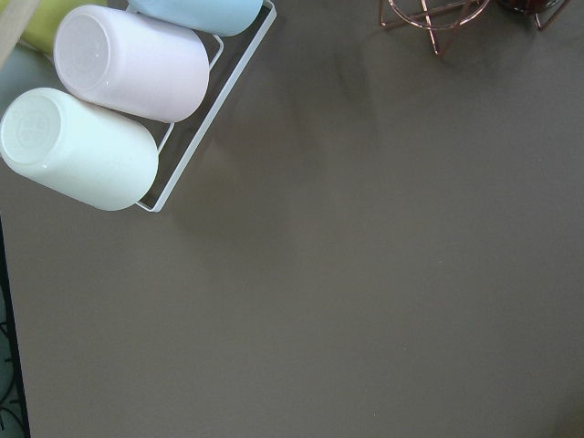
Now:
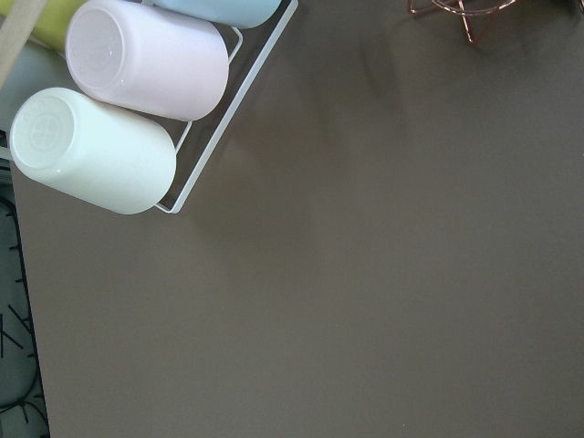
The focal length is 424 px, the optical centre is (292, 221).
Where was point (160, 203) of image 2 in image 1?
[141, 202]
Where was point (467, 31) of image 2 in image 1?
[433, 44]
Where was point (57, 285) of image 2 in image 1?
[38, 281]
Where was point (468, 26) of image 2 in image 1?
[434, 39]
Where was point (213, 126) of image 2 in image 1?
[194, 128]
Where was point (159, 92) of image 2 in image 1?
[142, 94]
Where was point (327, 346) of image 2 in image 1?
[301, 339]
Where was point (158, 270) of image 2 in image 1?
[139, 267]
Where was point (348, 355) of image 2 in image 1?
[321, 347]
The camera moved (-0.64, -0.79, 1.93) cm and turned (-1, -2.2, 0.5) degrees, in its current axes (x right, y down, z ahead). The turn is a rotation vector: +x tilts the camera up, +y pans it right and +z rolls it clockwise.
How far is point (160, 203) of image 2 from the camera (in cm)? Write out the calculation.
Same point in image 1: (141, 202)
Lens distortion: small
Without the rotation = (141, 202) rotated by (1, 2.2, -0.5) degrees = (159, 196)
Shift in y = 196 − 203 = -7 px, too small to triangulate
Estimated depth ≈ 40.2 cm
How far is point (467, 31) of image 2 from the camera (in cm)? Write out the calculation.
Same point in image 1: (433, 44)
Lens distortion: small
Without the rotation = (433, 44) rotated by (1, 2.2, -0.5) degrees = (451, 31)
Shift in x = 451 − 467 = -16 px
Pixels from centre = 451 − 292 = 159 px
Depth = (focal length × move right − pixels from centre × move ahead) ÷ shift = (424 × (-0.64) − 159 × 1.93) ÷ (-16) = (-271.36 − 306.87) ÷ (-16) = -578.23 ÷ (-16) = 36.1 cm
